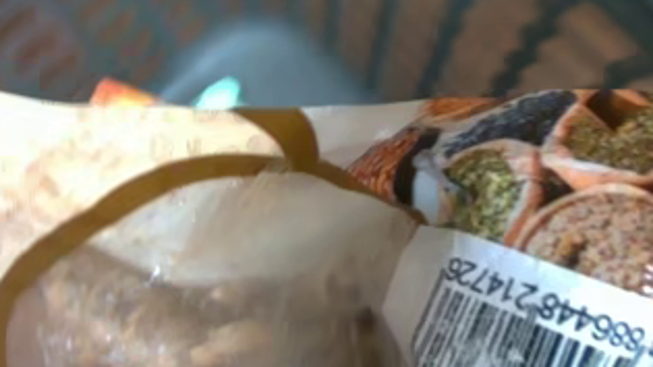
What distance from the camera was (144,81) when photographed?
435 mm

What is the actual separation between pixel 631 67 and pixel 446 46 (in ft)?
0.36

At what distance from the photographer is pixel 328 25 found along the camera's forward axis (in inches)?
16.24

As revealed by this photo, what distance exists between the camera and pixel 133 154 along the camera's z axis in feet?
0.52

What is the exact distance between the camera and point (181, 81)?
1.459 feet

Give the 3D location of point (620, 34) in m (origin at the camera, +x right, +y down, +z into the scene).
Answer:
(0.098, -0.050, 0.215)

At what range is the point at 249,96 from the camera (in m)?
0.44

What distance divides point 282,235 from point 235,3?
1.013ft

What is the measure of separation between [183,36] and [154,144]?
28.5cm

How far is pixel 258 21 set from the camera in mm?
446

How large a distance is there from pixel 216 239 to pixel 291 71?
0.30 m

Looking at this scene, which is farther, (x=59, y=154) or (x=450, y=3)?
(x=450, y=3)

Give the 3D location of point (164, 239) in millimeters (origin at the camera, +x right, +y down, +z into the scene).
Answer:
(-35, 13, 157)

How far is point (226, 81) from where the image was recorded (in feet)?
1.46

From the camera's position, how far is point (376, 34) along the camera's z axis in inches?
14.58

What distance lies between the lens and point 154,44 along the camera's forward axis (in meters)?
0.41

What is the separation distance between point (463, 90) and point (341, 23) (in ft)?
0.32

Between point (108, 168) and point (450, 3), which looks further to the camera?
point (450, 3)

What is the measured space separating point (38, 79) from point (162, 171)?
0.24 meters

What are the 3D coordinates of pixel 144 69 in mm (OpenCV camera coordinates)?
(-104, -66, 424)
